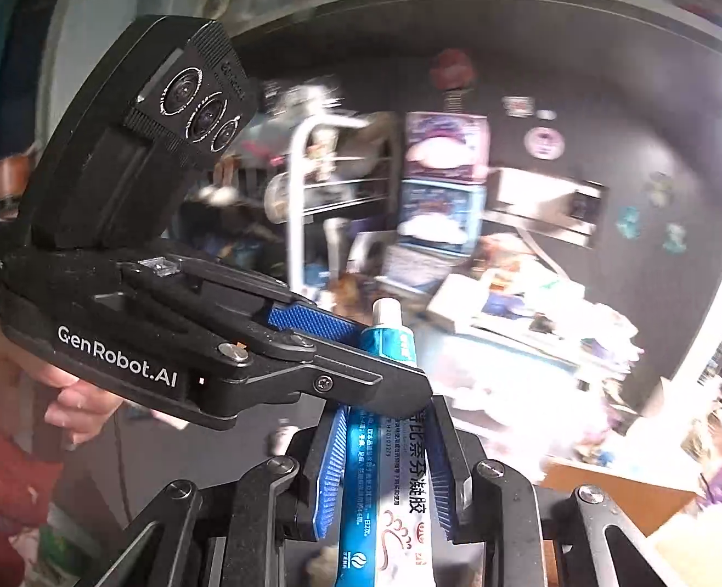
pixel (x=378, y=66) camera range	20 in
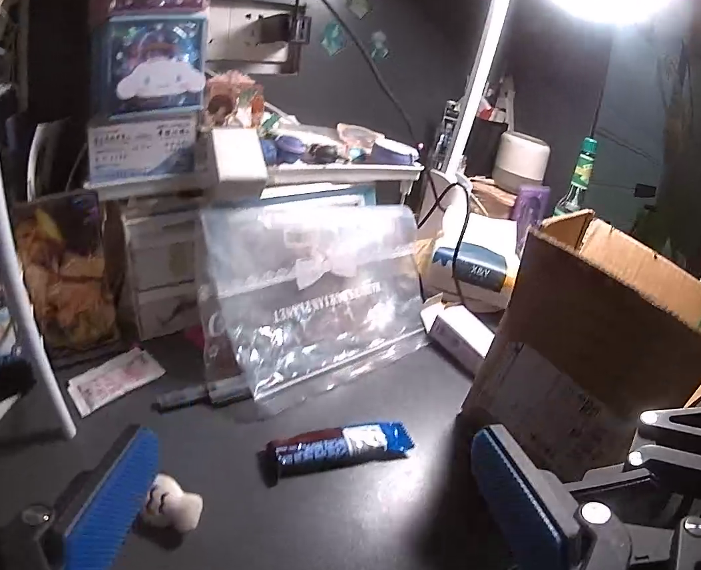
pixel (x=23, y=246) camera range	10 in
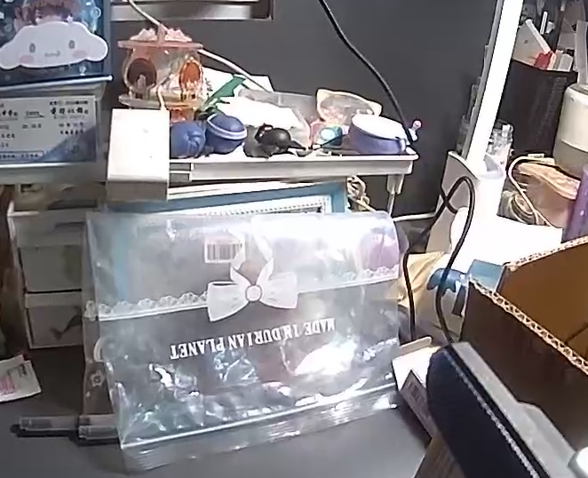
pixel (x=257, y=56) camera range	21 in
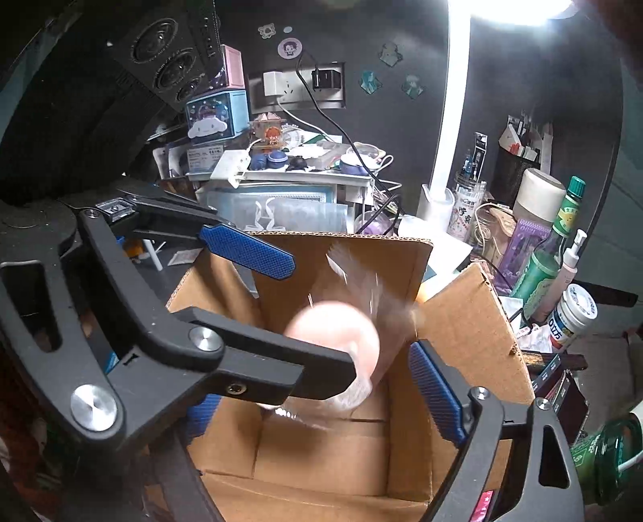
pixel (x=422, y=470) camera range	5 in
